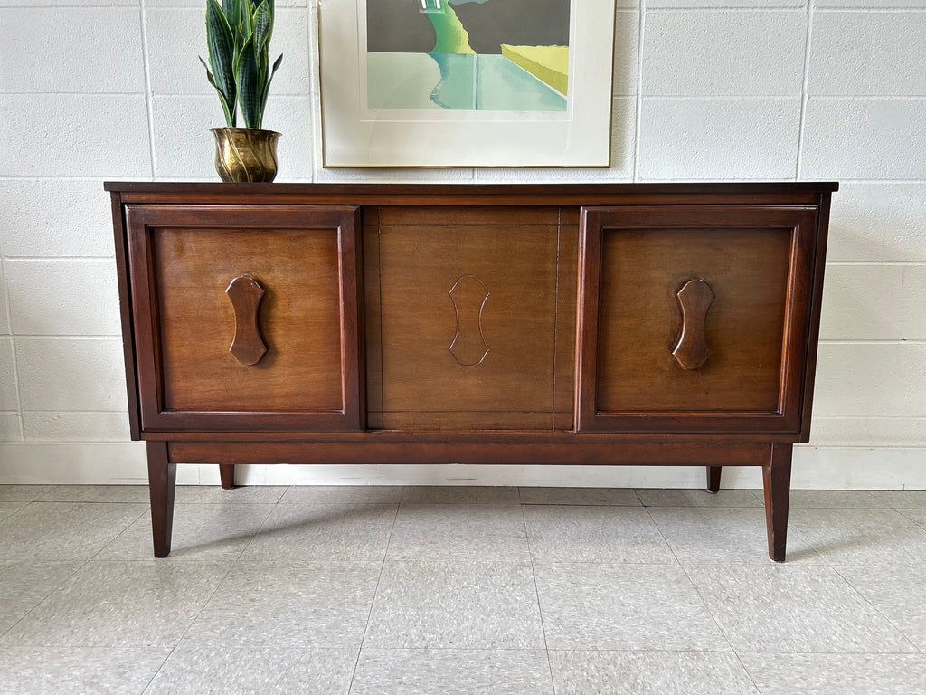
### Please estimate how far the wooden credenza at (472, 327) lies from the concrete block at (723, 52). Measure in m. Return JSON.
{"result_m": 1.02}

### what is distance of the wooden credenza to the camera
Measure in m. Return JSON.
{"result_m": 1.35}

### Depth-wise, which is further back, the brass planter or the concrete block at (723, 52)? Return JSON.
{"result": "concrete block"}

